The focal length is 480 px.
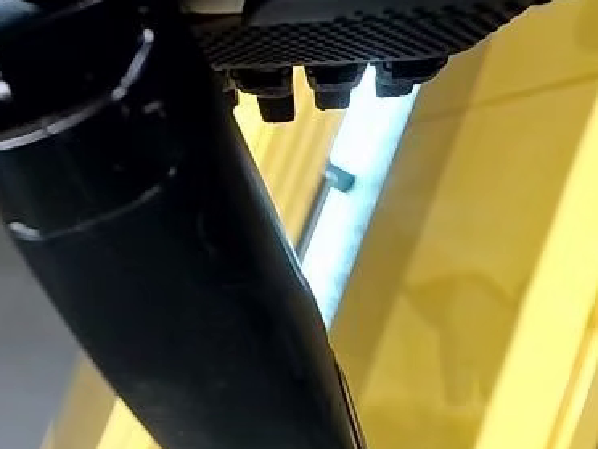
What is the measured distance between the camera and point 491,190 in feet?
1.963

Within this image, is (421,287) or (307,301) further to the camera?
(421,287)

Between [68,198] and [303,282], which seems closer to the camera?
[68,198]

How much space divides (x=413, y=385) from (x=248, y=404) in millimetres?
562

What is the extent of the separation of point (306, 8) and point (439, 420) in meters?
0.550

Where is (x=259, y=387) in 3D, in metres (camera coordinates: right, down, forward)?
(-0.006, 0.022, 0.065)

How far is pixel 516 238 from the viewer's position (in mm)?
532

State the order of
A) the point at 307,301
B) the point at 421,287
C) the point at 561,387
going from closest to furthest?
1. the point at 307,301
2. the point at 561,387
3. the point at 421,287

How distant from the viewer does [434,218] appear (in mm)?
673

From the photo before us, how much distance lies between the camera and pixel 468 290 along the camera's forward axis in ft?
1.854

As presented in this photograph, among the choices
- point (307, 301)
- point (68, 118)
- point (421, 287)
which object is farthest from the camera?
point (421, 287)

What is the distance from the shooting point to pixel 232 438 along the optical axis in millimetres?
69

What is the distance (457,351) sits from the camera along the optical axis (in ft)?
1.782

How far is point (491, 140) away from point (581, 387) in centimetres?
34.0

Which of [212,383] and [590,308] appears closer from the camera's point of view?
[212,383]

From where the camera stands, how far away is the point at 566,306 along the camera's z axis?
1.457 feet

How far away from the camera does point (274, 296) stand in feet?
0.200

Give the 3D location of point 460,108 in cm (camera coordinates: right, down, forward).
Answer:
(23.4, -16.9, 72.5)

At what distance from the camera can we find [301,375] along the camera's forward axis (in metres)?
0.067

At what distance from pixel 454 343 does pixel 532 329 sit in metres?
0.104

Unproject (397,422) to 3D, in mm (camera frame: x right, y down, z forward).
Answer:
(118, 239, 584)

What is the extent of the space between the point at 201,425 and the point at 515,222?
53.9cm

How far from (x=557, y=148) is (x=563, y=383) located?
25.4 cm
